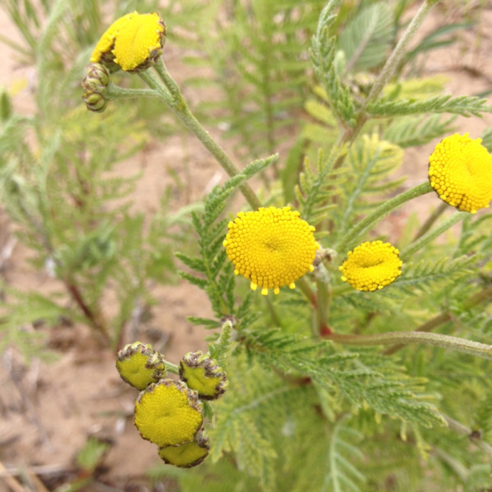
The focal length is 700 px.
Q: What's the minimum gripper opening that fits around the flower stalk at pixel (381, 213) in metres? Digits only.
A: 0.002
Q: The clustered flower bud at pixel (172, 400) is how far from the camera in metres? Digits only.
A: 0.107
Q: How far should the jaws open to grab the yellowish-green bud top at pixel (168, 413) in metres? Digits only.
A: 0.010
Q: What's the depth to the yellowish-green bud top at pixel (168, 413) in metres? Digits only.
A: 0.106
